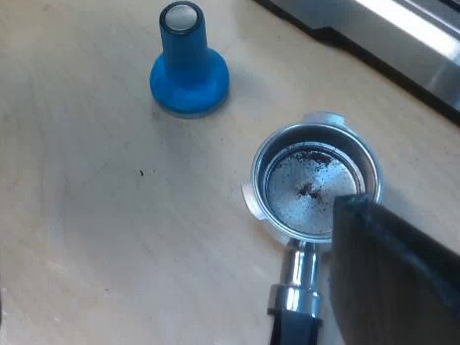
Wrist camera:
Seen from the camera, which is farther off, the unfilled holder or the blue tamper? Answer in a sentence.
The blue tamper sits farther back.
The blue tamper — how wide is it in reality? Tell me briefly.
Probably around 4.3 cm.
